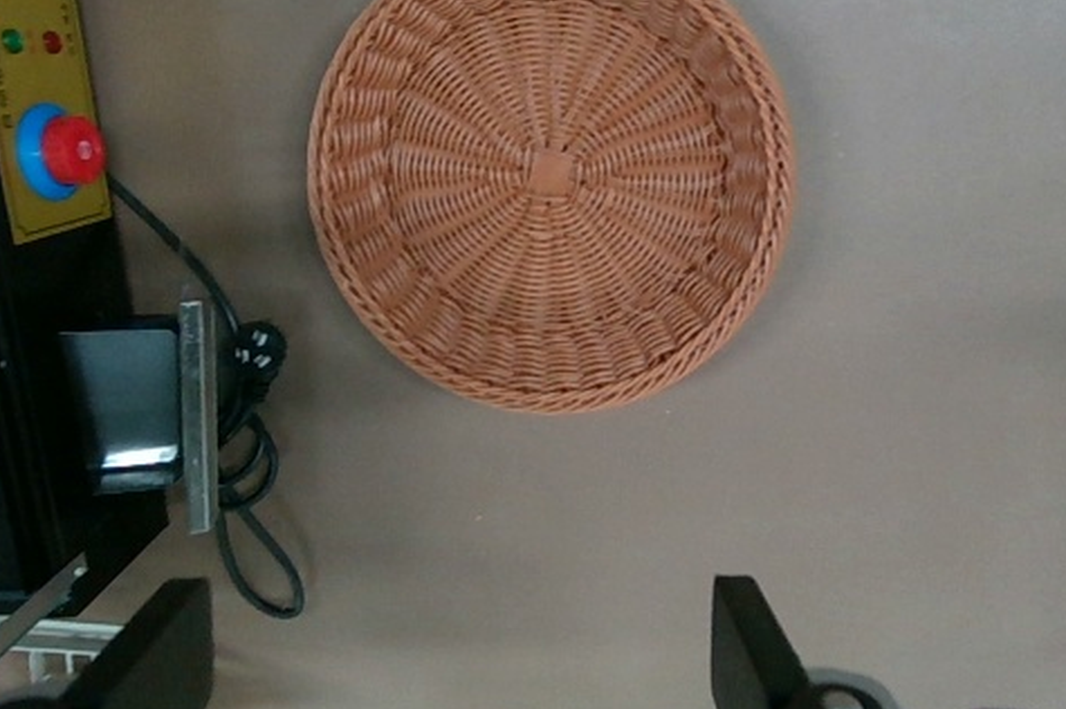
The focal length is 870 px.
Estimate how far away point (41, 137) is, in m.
0.494
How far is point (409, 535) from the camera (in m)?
0.633
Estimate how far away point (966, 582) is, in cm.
61.8
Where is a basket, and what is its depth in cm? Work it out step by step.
Location: (548, 144)
Edges: (308, 169), (793, 169)
Size in pixels = 793 - 308 = 485 px
Physical size ~ 28.9 cm
Distance = focal length * physical size / size in pixels = 870 * 28.9 / 485 = 51.8 cm
